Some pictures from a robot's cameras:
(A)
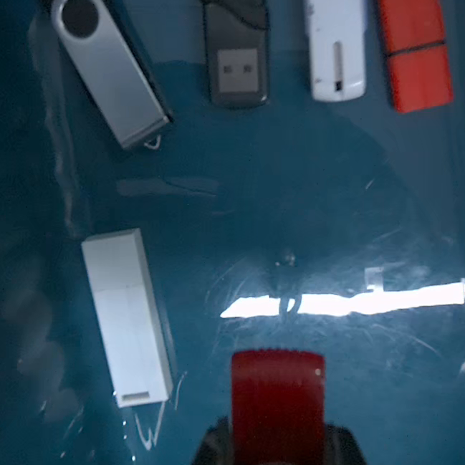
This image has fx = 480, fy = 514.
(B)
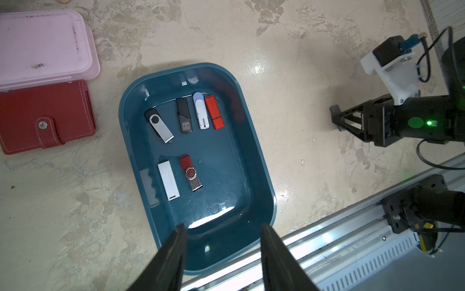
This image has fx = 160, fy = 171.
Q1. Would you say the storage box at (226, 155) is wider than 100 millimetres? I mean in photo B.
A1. yes

